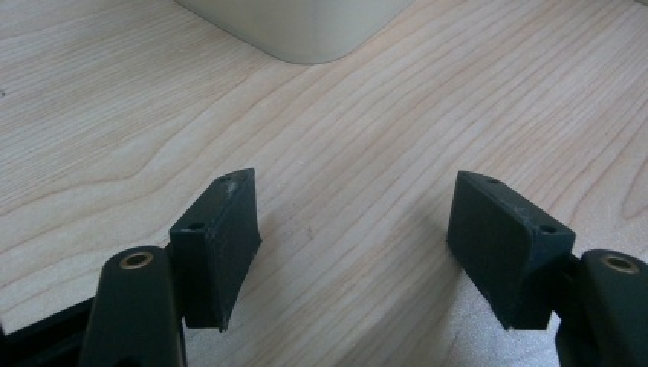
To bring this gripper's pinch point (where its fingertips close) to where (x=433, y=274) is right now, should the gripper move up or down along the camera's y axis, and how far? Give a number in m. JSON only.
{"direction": "down", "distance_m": 0.020}

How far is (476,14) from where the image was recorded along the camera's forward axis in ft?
0.518

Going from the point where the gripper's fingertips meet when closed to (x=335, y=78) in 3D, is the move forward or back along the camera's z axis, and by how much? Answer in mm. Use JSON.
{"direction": "forward", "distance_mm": 25}

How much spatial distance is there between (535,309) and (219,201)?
7.1 centimetres

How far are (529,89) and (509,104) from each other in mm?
13

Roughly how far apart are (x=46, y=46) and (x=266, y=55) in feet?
0.334

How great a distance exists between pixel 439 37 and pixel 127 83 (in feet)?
0.453

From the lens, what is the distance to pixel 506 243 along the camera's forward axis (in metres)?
0.070

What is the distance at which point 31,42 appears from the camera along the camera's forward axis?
15.2 centimetres

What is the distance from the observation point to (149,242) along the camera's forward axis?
0.348ft

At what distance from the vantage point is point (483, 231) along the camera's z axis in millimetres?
77

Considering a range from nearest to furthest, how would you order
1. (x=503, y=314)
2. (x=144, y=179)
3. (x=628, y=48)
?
(x=503, y=314) → (x=144, y=179) → (x=628, y=48)

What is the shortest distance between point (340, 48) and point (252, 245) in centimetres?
9.0

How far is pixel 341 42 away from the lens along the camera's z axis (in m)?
0.137

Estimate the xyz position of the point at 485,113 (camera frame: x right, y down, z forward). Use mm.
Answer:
(63, -27, 129)

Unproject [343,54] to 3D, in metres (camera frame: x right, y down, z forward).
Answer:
(0.008, -0.056, 0.143)

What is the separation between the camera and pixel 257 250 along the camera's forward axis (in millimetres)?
104

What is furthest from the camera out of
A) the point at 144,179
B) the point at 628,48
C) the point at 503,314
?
the point at 628,48

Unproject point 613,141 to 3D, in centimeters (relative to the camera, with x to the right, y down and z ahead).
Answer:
(10.8, -1.6, 12.3)

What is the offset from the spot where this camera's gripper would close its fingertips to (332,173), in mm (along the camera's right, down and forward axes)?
(-7, -11, 4)

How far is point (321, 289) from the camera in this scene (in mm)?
99

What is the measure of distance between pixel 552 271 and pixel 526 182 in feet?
0.192

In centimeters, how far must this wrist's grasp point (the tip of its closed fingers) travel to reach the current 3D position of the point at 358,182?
0.8

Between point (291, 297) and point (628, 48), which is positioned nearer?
point (291, 297)

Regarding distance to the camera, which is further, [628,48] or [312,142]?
[628,48]

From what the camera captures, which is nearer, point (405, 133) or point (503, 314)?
point (503, 314)

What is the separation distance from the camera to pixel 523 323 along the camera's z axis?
6.9 cm
